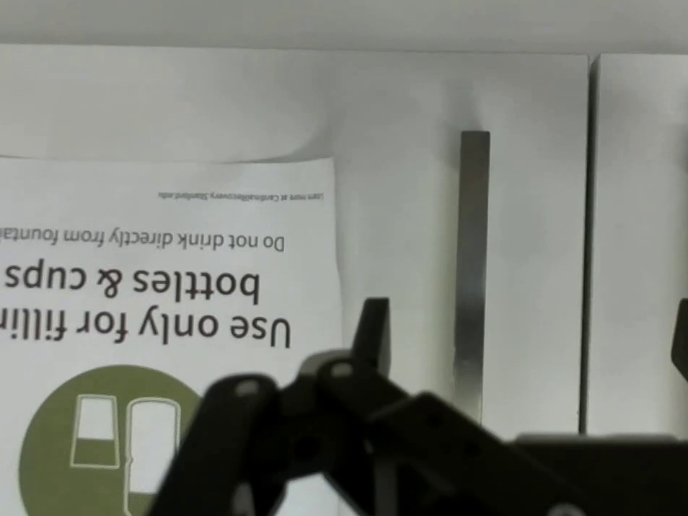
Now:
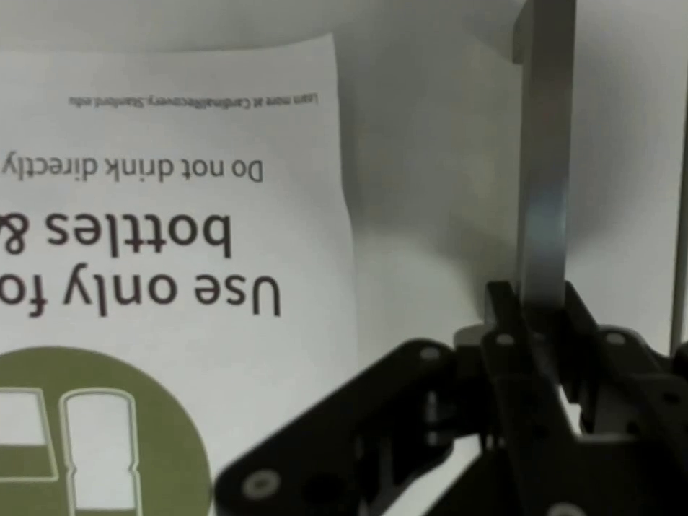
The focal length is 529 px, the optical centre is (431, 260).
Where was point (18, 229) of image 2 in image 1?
[114, 280]
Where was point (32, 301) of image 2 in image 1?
[118, 331]
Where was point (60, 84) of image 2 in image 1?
[152, 183]
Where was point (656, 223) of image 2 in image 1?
[565, 288]
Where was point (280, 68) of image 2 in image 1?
[299, 174]
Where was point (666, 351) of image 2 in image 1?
[576, 386]
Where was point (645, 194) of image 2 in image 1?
[556, 266]
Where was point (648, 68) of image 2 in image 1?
[556, 177]
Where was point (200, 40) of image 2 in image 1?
[246, 156]
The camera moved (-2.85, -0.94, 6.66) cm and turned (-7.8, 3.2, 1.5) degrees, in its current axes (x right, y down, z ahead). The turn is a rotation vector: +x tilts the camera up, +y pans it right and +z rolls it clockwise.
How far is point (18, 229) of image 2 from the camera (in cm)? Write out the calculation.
Same point in image 1: (114, 280)
Lens distortion: small
Without the rotation = (114, 280) rotated by (7.8, -3.2, -1.5) degrees = (71, 216)
Parallax in x = 71 - 18 = 53 px
Pixels from centre = 71 - 431 = -360 px
Depth = (focal length · move right - pixels from centre · move ahead) / parallax = (529 · (-2.85) - (-360) · 6.66) / 53 = (-1507.65 - (-2397.6)) / 53 = 889.95 / 53 = 16.8 cm
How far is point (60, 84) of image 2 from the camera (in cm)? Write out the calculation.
Same point in image 1: (152, 183)
Lens distortion: small
Without the rotation = (152, 183) rotated by (7.8, -3.2, -1.5) degrees = (101, 112)
Parallax in x = 101 - 60 = 41 px
Pixels from centre = 101 - 431 = -330 px
Depth = (focal length · move right - pixels from centre · move ahead) / parallax = (529 · (-2.85) - (-330) · 6.66) / 41 = (-1507.65 - (-2197.8)) / 41 = 690.15 / 41 = 16.8 cm
